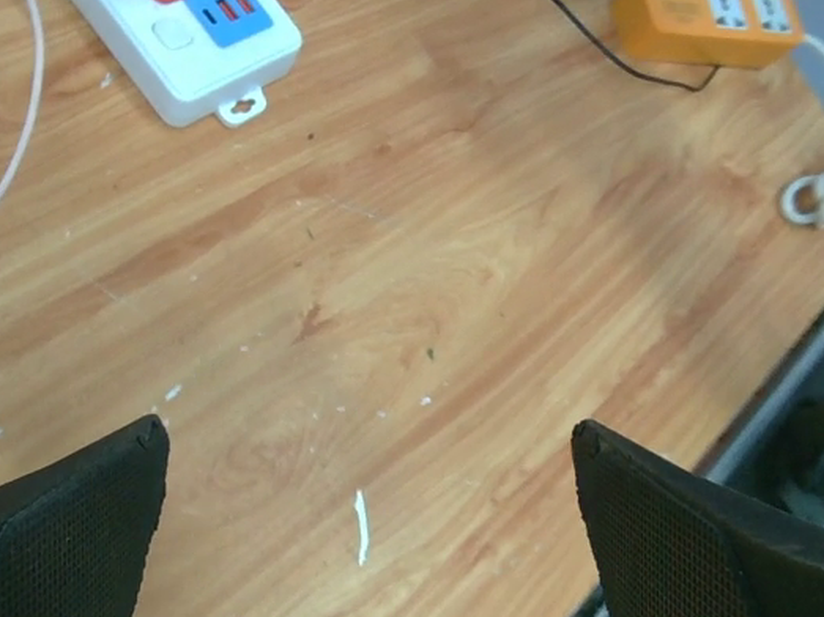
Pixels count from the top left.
Prompt: Tell me the sideways distance I'd have to cover to line up with the power strip at <202, 48>. Use cm.
Response: 8.0cm left.

Prompt: Robot, how far forward along the approach axis is the power strip at <202, 48> from your fingertips, in cm?
Response: The power strip at <202, 48>: 22.0cm.

